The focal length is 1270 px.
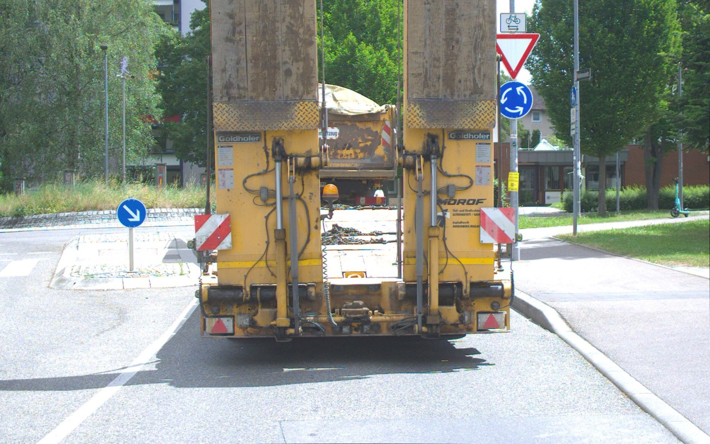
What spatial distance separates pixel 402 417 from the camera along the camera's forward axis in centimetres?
837

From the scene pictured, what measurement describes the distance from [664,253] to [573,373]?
1133 cm

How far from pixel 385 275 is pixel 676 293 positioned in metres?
5.79

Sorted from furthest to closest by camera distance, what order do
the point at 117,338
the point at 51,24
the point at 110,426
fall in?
the point at 51,24
the point at 117,338
the point at 110,426

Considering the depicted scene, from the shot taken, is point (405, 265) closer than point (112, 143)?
Yes

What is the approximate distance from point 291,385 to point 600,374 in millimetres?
2482

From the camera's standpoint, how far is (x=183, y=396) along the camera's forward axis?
360 inches

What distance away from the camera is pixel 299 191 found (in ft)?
32.3

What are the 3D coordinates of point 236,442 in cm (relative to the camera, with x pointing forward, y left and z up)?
(759, 70, -134)

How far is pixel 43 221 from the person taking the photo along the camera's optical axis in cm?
3837

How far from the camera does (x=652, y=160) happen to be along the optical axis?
7397cm

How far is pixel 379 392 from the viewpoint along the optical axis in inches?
368

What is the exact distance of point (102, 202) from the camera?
127 feet

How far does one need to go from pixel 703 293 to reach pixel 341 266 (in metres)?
6.01

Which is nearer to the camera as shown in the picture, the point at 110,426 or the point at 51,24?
the point at 110,426

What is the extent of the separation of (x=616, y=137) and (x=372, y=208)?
71.9ft

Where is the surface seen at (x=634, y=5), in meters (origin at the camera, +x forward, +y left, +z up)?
(37.80, -8.42, 6.29)

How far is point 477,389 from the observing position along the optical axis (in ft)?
31.3

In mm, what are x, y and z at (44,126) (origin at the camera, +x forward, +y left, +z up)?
(61333, 14936, 4389)

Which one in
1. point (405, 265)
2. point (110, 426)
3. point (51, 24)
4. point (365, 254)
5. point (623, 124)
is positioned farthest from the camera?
point (51, 24)

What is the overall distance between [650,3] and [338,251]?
1087 inches

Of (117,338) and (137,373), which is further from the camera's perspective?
(117,338)

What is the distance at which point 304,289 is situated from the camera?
32.5ft
